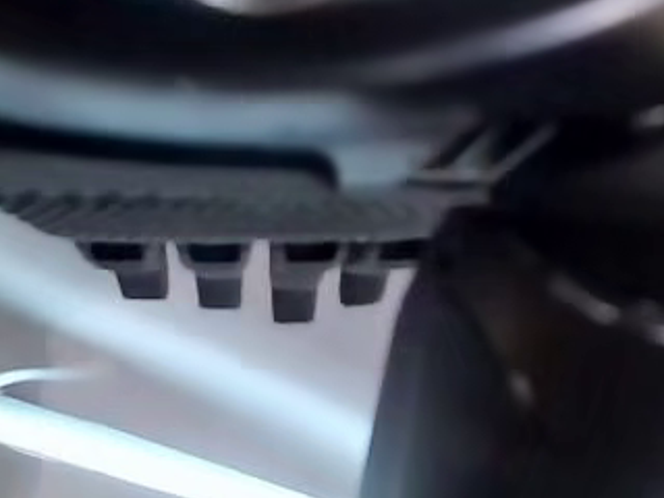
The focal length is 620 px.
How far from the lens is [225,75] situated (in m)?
0.051

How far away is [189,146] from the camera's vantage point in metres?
0.055

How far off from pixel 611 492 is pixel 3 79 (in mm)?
57

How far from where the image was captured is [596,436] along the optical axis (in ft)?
0.159

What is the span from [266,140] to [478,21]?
18 mm

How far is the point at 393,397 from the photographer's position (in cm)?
6.4

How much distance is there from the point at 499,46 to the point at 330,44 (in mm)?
13

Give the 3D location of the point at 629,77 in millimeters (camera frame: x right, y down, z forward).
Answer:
(23, -13, 55)

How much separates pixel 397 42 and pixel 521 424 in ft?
0.104

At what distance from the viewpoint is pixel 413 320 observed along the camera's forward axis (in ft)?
0.207

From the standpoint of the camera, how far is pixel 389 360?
0.218ft

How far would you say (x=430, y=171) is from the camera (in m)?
0.059

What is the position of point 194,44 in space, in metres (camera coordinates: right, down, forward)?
(-0.011, -0.015, 0.051)

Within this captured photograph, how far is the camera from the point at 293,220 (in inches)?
2.74

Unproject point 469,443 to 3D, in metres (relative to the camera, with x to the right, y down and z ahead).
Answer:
(0.012, 0.017, 0.054)

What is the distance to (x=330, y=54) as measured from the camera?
52 millimetres
